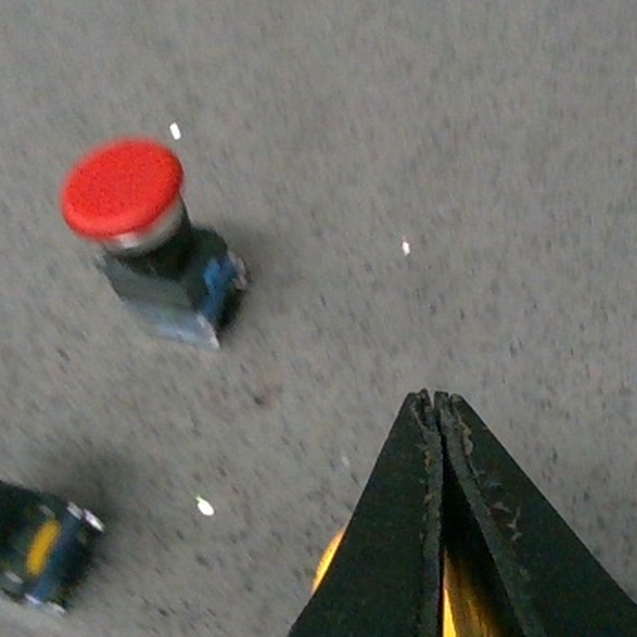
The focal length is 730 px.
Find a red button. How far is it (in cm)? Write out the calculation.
Location: (125, 183)
Edges: (64, 190), (180, 190)
Size in pixels = 180 - 64 = 116 px
True size ≈ 3.6 cm
Depth = focal length * true size / size in pixels = 730 * 3.6 / 116 = 22.7 cm
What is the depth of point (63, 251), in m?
0.315
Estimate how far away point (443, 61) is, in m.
0.356
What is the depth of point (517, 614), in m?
0.062
